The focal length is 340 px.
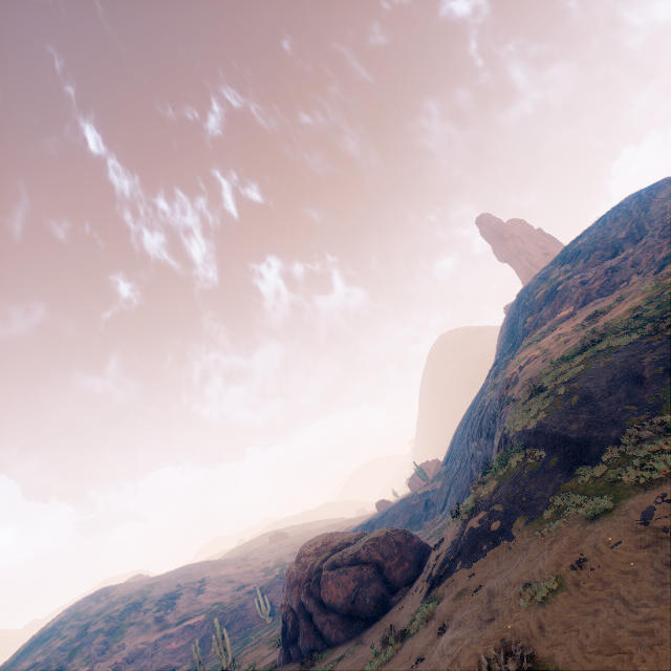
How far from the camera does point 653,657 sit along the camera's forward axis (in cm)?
563

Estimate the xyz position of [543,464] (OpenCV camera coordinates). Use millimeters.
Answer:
(9135, 5684, 14727)

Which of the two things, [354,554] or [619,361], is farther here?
[354,554]

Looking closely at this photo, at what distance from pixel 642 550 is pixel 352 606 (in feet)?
46.3

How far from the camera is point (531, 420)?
17.4 metres

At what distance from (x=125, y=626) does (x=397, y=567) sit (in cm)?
6384

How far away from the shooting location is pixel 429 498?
51.4m

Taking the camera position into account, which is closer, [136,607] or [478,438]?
[478,438]

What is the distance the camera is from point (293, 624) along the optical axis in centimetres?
1923

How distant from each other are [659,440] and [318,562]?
1792cm

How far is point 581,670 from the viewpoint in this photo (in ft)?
20.6

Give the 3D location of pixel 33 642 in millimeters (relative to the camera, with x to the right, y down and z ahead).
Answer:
(-54629, 55386, 60594)

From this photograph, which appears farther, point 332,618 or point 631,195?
point 631,195

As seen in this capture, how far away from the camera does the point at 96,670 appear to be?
46.1 metres

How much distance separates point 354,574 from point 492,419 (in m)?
21.6

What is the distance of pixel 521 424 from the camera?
18141mm

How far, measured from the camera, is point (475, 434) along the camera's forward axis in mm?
39188

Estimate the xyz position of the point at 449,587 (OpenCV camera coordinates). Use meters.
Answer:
(4.46, 9.88, 13.15)

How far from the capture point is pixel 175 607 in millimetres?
57750

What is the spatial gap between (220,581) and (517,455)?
70.5 metres

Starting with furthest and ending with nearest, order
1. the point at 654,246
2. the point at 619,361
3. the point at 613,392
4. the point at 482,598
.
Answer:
the point at 654,246 > the point at 619,361 > the point at 613,392 > the point at 482,598

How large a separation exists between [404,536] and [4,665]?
89773 mm

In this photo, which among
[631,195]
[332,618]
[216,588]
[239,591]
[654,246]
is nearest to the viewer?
[332,618]
